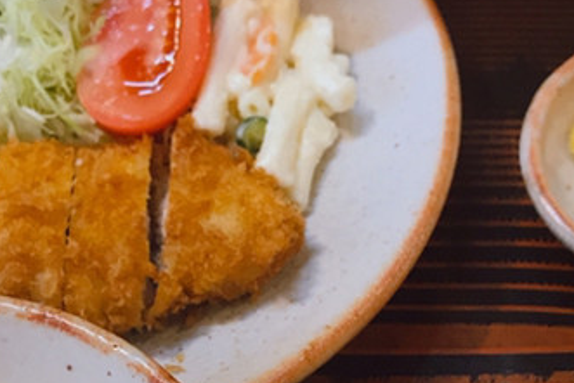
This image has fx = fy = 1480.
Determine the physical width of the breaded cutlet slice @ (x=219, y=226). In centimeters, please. 4.4 cm
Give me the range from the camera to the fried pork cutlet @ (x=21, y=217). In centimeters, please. 41.9 cm
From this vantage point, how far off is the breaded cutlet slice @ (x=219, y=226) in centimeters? 42.0 cm
